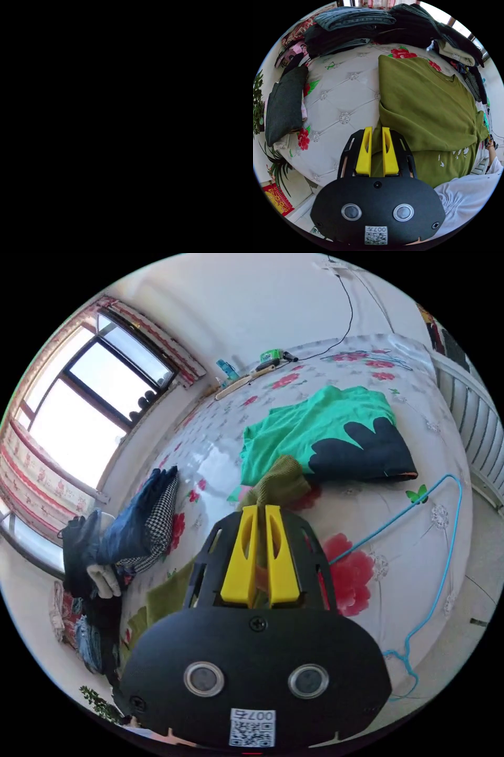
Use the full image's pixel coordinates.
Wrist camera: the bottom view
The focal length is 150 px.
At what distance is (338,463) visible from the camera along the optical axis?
0.590ft

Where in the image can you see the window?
(78, 416)

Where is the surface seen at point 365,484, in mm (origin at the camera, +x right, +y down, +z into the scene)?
(174, -42, 188)

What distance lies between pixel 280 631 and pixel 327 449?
0.222 m

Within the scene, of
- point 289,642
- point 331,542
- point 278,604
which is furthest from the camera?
point 331,542

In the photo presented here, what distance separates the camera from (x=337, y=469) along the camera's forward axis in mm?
184

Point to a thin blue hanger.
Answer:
(450,551)

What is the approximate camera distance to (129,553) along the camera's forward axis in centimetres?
32.3

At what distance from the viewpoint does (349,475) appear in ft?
0.600

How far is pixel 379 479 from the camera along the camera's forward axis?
17.6 cm

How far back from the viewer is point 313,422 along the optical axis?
0.785ft

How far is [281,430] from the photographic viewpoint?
0.266 meters

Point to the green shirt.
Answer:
(280,478)

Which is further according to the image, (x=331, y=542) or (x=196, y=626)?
(x=331, y=542)

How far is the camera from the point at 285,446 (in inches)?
9.43

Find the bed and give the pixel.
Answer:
[409, 546]

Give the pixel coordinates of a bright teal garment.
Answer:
[315, 426]

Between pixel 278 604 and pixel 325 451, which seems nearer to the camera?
pixel 278 604

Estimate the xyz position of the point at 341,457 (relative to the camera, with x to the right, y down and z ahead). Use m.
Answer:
(0.122, -0.075, 0.177)

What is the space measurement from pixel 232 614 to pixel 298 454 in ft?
0.757

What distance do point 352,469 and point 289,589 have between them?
190mm

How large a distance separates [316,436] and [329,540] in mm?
165
